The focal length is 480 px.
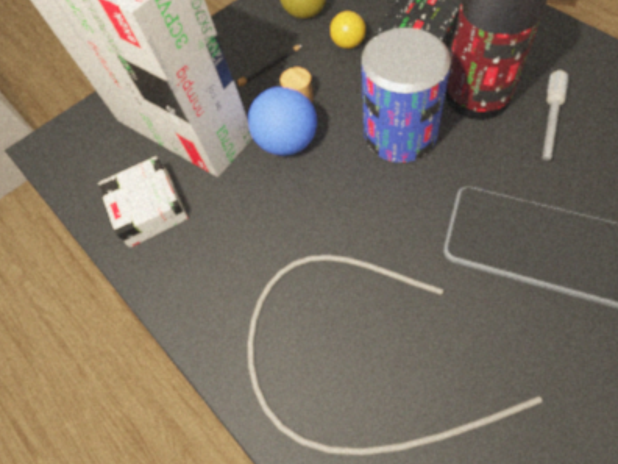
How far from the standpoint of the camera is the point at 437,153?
468 millimetres

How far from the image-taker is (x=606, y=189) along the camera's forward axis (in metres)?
0.429

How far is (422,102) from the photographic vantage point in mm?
386

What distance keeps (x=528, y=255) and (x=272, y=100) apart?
265mm

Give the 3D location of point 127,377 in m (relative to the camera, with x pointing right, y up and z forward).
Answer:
(-0.378, -0.299, 1.089)

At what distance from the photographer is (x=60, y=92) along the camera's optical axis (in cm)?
148.6

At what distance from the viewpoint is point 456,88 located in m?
0.461

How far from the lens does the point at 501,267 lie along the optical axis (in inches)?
15.84

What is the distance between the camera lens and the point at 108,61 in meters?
0.405

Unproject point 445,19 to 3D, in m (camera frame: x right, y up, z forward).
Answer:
(0.153, 0.237, 0.505)

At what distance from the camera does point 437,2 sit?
0.518m

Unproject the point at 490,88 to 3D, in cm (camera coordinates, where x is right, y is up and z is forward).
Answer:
(17.4, 13.8, 43.6)

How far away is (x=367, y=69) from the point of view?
385mm
